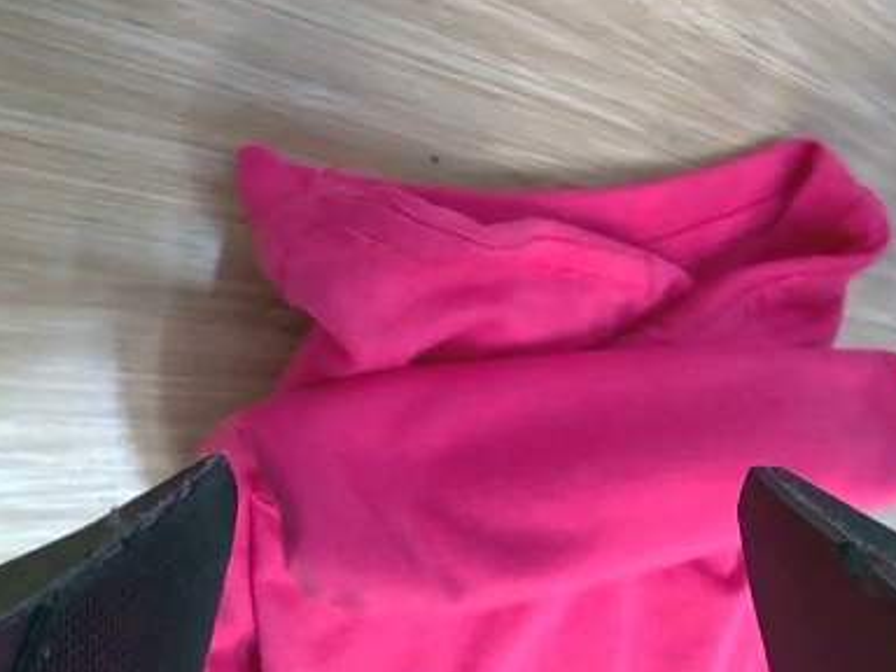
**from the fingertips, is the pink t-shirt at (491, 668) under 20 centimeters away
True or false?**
true

